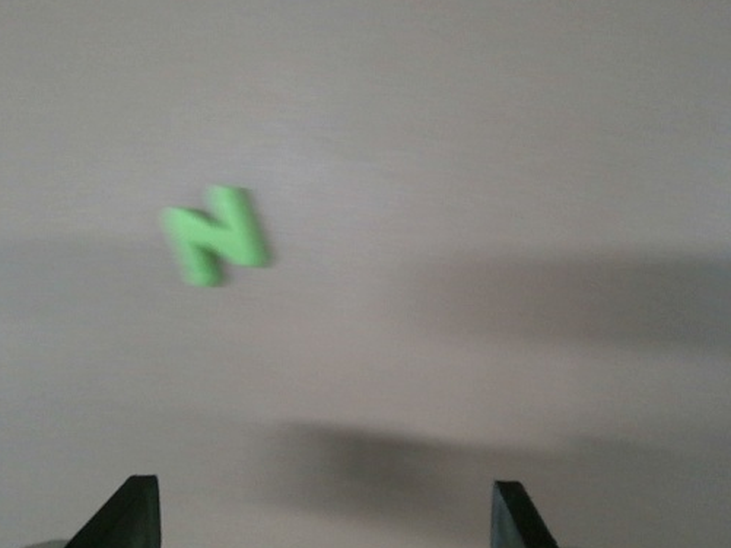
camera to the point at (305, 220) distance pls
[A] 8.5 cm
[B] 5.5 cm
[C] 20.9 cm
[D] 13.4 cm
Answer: [C]
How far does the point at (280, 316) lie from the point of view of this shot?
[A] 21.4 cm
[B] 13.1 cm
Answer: [A]
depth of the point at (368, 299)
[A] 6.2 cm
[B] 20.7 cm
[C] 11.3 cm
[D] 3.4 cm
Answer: [B]
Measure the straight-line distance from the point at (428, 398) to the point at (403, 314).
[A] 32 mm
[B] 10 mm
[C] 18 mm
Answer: [A]
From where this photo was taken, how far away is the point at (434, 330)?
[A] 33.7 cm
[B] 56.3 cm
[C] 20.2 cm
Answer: [C]
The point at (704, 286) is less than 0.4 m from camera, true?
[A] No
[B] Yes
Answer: [B]
